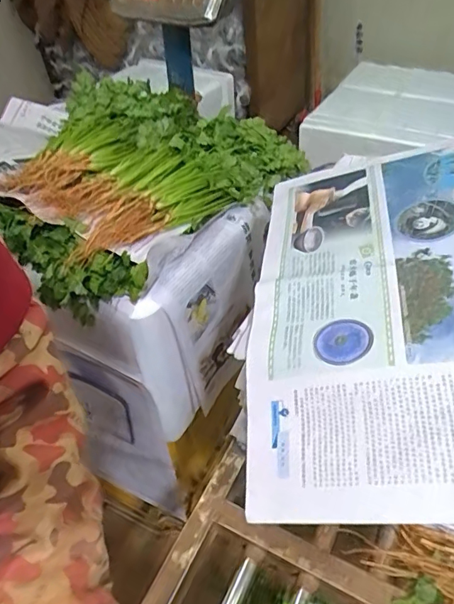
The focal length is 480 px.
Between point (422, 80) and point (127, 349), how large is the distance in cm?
213.8

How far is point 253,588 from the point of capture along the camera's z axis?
1163 millimetres

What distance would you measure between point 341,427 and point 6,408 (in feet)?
0.79

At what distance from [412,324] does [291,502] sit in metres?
0.15

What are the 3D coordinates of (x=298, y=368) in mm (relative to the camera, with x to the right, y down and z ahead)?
(55, 51, 370)

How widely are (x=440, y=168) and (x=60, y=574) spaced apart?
1.582 feet

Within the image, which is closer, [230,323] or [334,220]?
[334,220]

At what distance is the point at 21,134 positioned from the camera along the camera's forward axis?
3.290 ft

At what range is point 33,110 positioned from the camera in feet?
3.31

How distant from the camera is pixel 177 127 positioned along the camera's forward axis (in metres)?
0.74

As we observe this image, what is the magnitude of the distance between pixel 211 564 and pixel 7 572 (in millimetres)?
1028

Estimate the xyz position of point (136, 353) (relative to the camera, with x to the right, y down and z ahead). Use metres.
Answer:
(-0.111, 0.062, 0.596)

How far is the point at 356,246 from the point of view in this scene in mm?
438

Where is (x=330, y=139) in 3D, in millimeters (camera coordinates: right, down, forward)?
(422, -667, 1921)

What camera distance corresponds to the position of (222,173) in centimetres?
71.0

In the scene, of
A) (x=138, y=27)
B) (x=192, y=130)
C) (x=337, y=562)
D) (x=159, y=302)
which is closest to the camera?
(x=337, y=562)

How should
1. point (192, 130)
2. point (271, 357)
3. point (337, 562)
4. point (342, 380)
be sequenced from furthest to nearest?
point (192, 130) → point (337, 562) → point (271, 357) → point (342, 380)

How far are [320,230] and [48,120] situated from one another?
765 mm

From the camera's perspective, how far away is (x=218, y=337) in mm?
713

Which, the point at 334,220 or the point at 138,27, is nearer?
the point at 334,220

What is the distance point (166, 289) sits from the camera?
597mm

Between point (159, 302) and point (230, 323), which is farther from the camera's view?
point (230, 323)

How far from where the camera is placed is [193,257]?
628 millimetres
